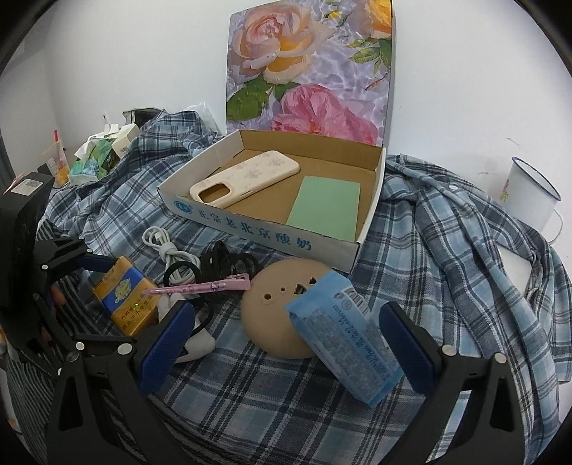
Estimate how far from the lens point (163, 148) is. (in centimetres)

Around 36.8 centimetres.

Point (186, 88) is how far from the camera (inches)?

Estimated at 16.3 inches.

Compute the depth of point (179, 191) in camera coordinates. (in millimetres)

Depth: 261 millimetres.

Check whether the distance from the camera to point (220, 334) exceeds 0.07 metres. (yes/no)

yes

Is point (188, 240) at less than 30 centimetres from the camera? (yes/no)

yes

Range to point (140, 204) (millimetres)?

Approximately 289 millimetres.

